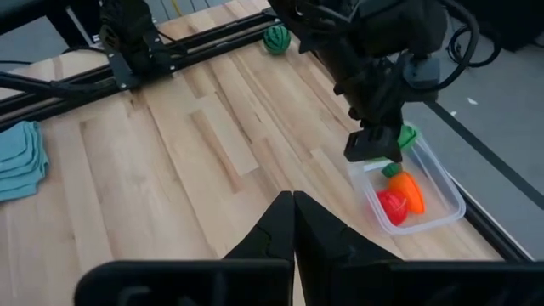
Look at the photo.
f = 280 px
| the surface at (471, 66) depth value | 180.6 cm |
| the surface at (444, 182) camera distance | 40.9 cm |
| camera-to-surface at (155, 192) distance | 48.0 cm |
| camera range to the surface at (87, 234) | 44.2 cm |
| nearer to lens (the surface at (107, 62) / the surface at (321, 171)) | the surface at (321, 171) |
| camera range to the surface at (532, 178) | 143.5 cm |
